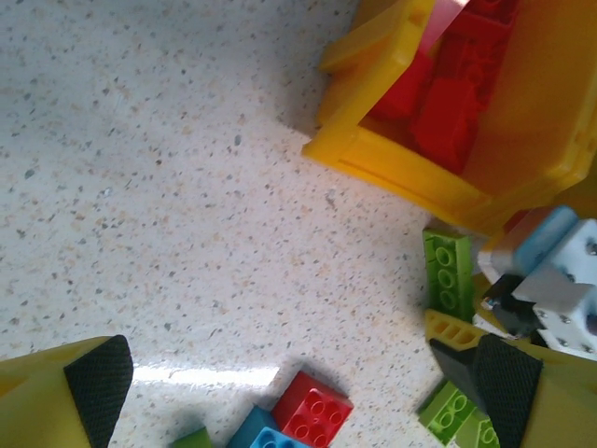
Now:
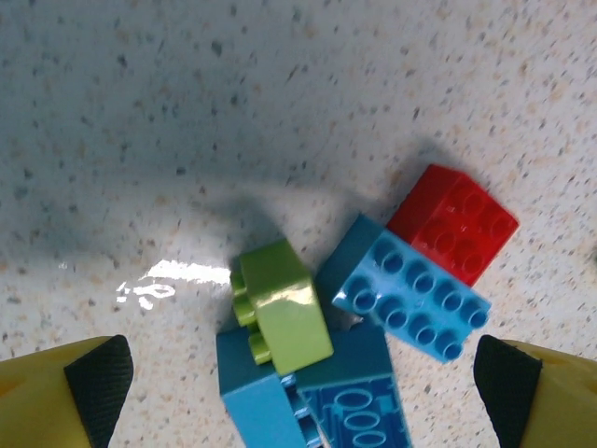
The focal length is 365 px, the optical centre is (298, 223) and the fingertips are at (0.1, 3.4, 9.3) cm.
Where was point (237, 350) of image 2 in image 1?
out of view
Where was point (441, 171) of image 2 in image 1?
[304, 378]
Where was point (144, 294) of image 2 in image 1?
out of view
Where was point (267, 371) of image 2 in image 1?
out of view
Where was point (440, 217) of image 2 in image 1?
[300, 414]
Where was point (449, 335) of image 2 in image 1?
out of view
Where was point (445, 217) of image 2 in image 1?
[302, 414]
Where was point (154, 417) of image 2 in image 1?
out of view
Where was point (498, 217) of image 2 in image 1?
[334, 413]
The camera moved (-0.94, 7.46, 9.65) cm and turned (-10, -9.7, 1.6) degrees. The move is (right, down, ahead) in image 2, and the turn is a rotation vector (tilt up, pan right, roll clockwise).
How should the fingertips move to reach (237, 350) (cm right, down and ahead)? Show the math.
Same point in image 1: out of view, so can't triangulate
Depth: about 12.8 cm
Right of the camera = (x - centre x) * depth / focal length = (237 - 298) * 12.8 / 365 = -2.1 cm
Down from the camera = (y - centre y) * depth / focal length = (350 - 223) * 12.8 / 365 = 4.5 cm
Offset = (right, down, depth) - fingertips = (-2.1, 4.5, 12.8) - (0.1, 3.4, 9.3) = (-2.2, 1.1, 3.5) cm
Would closing now pinch that exact spot? no
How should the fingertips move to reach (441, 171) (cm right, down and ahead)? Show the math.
Same point in image 1: (304, 378)
Lens distortion: small
Without the rotation = (304, 378) rotated by (10, 9.7, -1.6) degrees = (368, 308)
Parallax in y = 308 - 171 = 137 px
Pixels from centre = 308 - 223 = 85 px
Depth = (focal length * move down - pixels from centre * move ahead) / parallax = (365 * 7.46 - 85 * 9.65) / 137 = (2722.9 - 820.25) / 137 = 1902.65 / 137 = 13.9 cm
Right of the camera = (x - centre x) * depth / focal length = (441 - 298) * 13.9 / 365 = 5.4 cm
Down from the camera = (y - centre y) * depth / focal length = (171 - 223) * 13.9 / 365 = -2.0 cm
Offset = (right, down, depth) - fingertips = (5.4, -2.0, 13.9) - (0.1, 3.4, 9.3) = (5.3, -5.4, 4.6) cm
Would closing now pinch that exact spot? no
